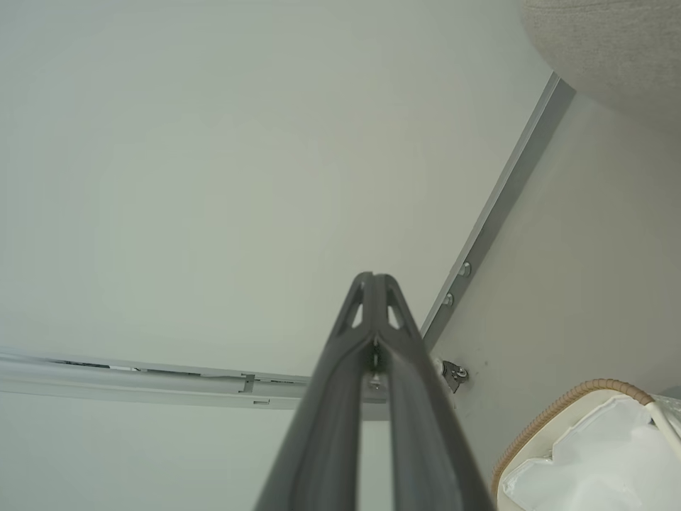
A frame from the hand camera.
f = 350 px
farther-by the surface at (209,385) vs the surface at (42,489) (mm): 252
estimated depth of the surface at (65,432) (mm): 668
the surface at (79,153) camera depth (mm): 591
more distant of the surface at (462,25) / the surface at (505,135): surface at (505,135)
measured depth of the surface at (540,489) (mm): 434
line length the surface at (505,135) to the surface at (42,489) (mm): 1021
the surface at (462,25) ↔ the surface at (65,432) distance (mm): 1008
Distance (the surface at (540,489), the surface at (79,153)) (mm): 860
